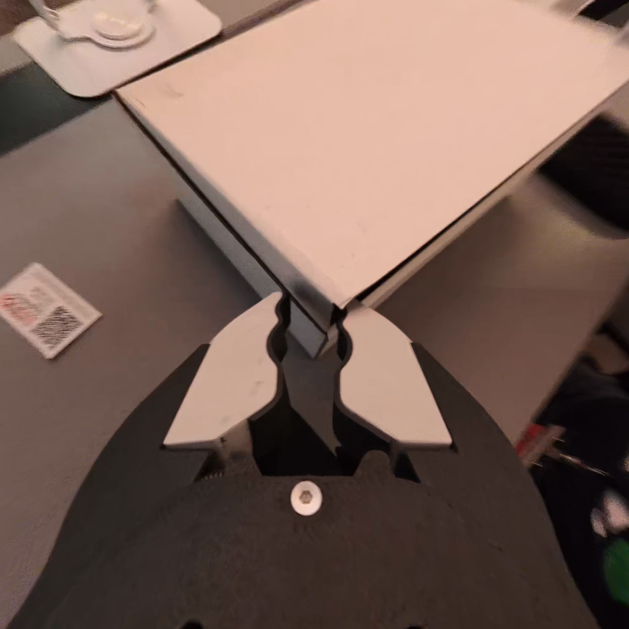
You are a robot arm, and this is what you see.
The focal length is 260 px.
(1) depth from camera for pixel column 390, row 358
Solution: Roughly 87 millimetres from the viewpoint.
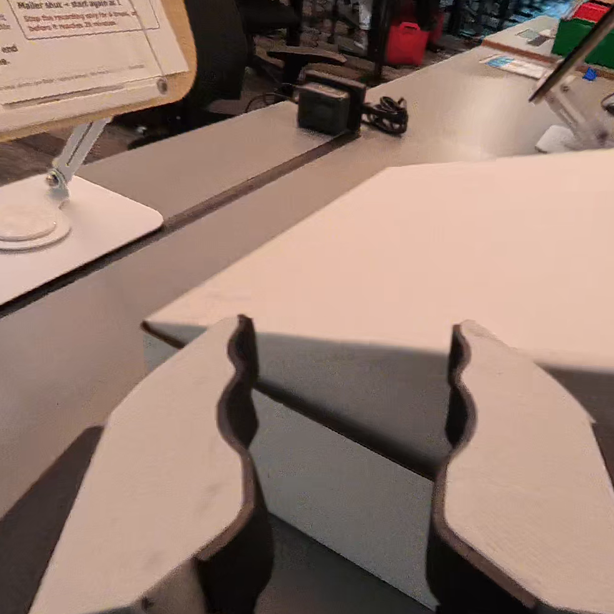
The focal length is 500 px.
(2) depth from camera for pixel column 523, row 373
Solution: Roughly 99 millimetres from the viewpoint.
